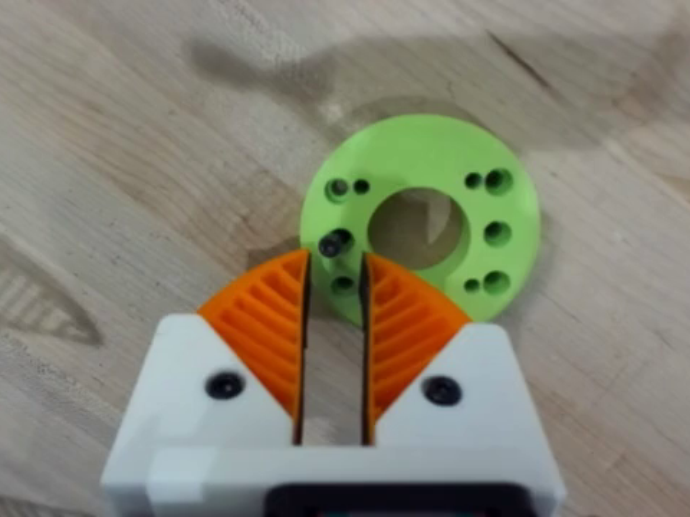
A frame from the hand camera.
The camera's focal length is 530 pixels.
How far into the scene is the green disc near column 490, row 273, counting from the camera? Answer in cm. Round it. 21cm
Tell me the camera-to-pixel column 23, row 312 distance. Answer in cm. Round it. 24cm
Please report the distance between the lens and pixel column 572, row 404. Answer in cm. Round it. 24cm
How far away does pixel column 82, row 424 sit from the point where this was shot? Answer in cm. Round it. 25cm
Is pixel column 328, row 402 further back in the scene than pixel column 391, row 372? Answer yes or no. yes
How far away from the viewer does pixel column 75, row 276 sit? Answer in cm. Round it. 23cm
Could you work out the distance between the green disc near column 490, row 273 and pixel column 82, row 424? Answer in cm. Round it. 20cm
